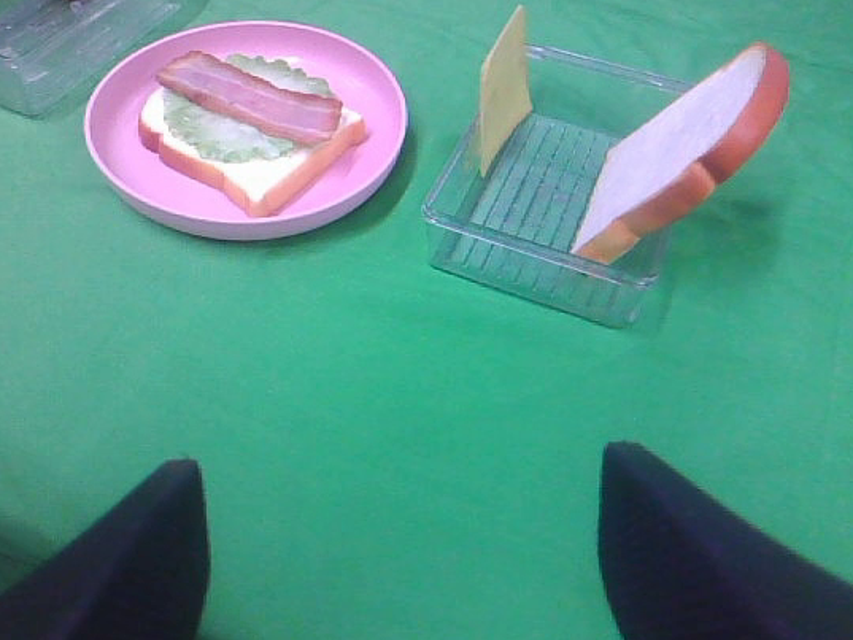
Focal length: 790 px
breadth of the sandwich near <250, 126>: 13cm
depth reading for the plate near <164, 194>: 50cm
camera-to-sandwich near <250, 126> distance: 51cm
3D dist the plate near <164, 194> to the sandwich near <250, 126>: 7cm
